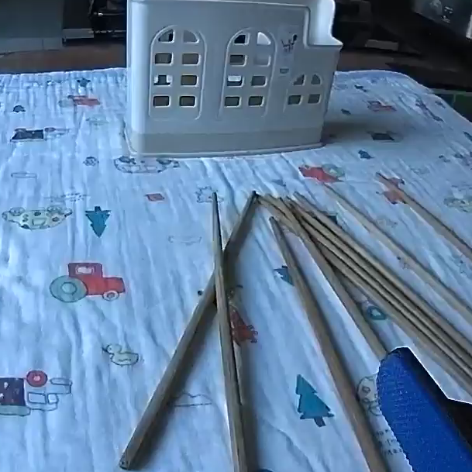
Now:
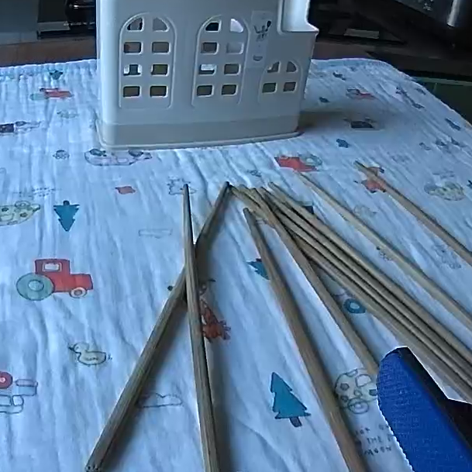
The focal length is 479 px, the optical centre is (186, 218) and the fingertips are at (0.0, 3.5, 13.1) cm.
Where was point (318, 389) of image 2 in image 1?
[341, 391]
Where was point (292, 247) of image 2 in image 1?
[316, 255]
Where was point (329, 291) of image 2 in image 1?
[352, 298]
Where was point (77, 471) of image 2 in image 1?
[110, 467]
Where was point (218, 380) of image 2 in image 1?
[246, 382]
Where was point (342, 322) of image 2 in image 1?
[364, 328]
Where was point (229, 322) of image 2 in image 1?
[257, 327]
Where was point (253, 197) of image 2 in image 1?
[279, 206]
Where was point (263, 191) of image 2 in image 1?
[288, 201]
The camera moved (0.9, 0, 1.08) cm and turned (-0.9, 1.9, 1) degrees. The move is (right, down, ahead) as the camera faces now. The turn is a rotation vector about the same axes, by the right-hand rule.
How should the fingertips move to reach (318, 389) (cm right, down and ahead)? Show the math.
Same point in image 1: (341, 391)
Lens distortion: too large to triangulate
Depth by eye ≈ 23.1 cm
Right of the camera ≈ 6.9 cm
Down from the camera ≈ 8.9 cm
Offset = (right, down, depth) - fingertips = (6.9, 8.9, 23.1) - (0.0, 3.5, 13.1) = (6.9, 5.4, 10.0) cm
If I closed now, would that point be between the fingertips? no
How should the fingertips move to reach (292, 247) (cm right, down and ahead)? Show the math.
Same point in image 1: (316, 255)
Lens distortion: small
Without the rotation = (316, 255) rotated by (0.9, -1.9, -1) degrees = (300, 245)
Shift in x = 300 - 292 = 8 px, too small to triangulate
Depth by eye ≈ 31.1 cm
Right of the camera = (x - centre x) * depth / focal length = (292 - 186) * 31.1 / 479 = 6.9 cm
Down from the camera = (y - centre y) * depth / focal length = (247 - 218) * 31.1 / 479 = 1.9 cm
Offset = (right, down, depth) - fingertips = (6.9, 1.9, 31.1) - (0.0, 3.5, 13.1) = (6.9, -1.6, 18.0) cm
If I closed now, would that point be between the fingertips? no
